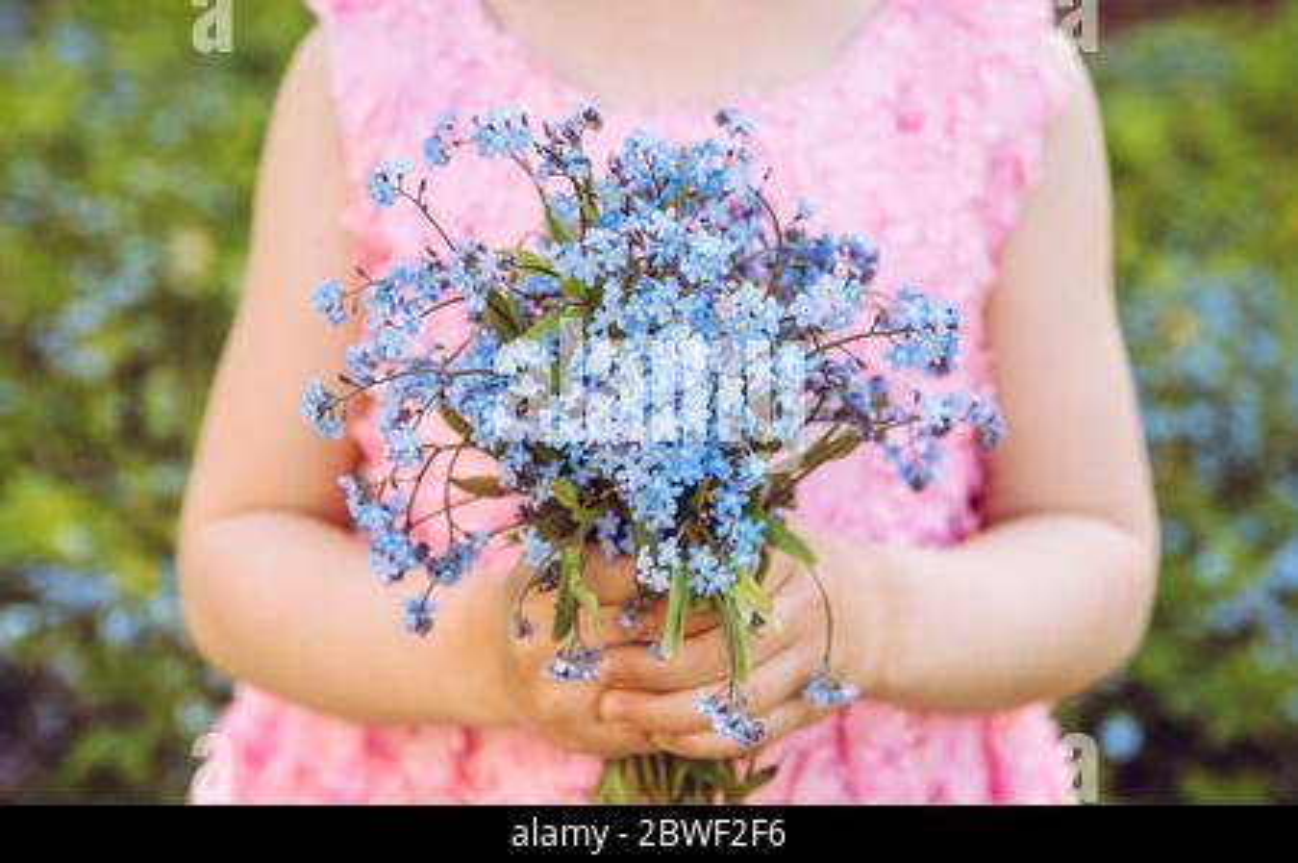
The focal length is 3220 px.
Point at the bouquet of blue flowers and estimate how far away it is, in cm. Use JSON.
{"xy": [633, 393], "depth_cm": 82.5}
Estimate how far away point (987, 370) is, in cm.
111.5
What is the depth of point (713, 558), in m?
0.844
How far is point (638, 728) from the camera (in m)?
0.945
